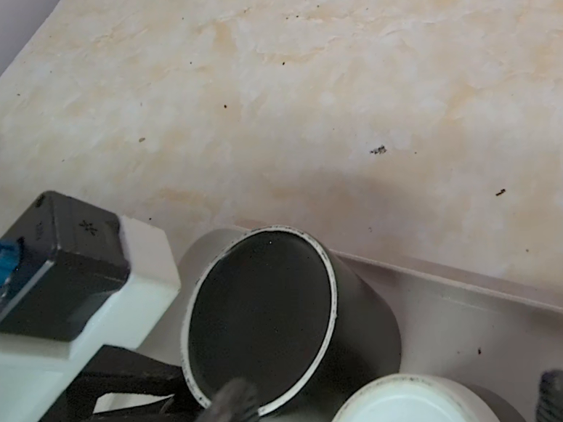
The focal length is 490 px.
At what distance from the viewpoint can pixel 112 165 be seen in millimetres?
503

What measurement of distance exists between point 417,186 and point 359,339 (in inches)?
5.16

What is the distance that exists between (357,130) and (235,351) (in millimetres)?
196

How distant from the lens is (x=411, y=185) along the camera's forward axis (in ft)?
1.10

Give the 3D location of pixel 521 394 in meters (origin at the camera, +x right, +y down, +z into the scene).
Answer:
(0.127, 0.091, 0.255)

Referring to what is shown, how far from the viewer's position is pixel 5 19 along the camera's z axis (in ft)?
2.39

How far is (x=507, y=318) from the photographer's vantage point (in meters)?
0.27

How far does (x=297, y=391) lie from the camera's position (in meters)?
0.22

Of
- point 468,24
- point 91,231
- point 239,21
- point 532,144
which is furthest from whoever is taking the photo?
point 239,21

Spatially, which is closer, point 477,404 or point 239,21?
point 477,404

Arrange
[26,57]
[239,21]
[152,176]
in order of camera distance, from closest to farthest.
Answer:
[152,176]
[239,21]
[26,57]

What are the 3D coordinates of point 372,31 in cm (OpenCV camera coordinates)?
(8.0, -15.0, 41.4)

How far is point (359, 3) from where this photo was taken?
1.435 feet

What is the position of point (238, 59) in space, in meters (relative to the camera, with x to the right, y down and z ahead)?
(-0.039, -0.140, 0.483)

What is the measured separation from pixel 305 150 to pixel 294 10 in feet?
0.53

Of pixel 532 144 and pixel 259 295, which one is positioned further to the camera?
pixel 532 144

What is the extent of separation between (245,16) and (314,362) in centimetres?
38.6

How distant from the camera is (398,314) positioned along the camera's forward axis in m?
0.30

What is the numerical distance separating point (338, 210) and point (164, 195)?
0.17 metres

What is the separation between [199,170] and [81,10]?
359 mm

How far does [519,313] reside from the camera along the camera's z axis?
0.27m

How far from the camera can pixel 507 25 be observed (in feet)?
1.14

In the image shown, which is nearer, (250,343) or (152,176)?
(250,343)
